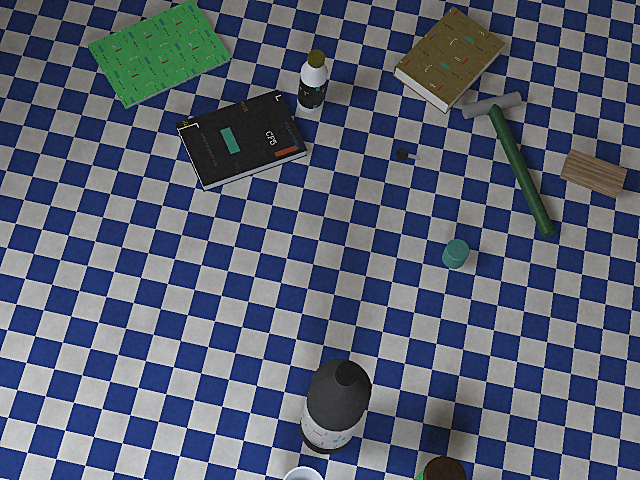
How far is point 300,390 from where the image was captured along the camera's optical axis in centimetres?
178.3

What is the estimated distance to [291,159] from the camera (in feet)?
6.399

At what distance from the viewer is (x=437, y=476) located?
1622 mm

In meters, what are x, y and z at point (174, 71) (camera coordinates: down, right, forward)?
(-0.310, -0.268, 1.994)

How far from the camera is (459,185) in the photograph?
6.438 feet

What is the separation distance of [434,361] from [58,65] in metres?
0.870

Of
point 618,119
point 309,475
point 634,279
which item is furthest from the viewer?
point 618,119

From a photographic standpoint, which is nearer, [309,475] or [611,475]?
[309,475]

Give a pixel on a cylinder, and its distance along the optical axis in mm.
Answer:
(455,253), 1862 mm

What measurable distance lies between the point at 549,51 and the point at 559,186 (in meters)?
0.292

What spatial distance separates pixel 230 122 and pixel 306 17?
0.286m

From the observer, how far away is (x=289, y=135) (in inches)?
76.75

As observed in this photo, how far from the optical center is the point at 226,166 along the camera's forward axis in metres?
1.914

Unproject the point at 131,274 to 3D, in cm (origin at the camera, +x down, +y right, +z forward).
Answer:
(5.9, -32.0, 184.0)

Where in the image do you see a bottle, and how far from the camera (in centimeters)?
(312, 82), 190.1 centimeters

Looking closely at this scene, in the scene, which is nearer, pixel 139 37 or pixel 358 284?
pixel 358 284

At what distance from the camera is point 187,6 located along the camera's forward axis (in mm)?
2054

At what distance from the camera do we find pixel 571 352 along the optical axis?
185.1cm

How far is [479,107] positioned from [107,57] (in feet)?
2.270
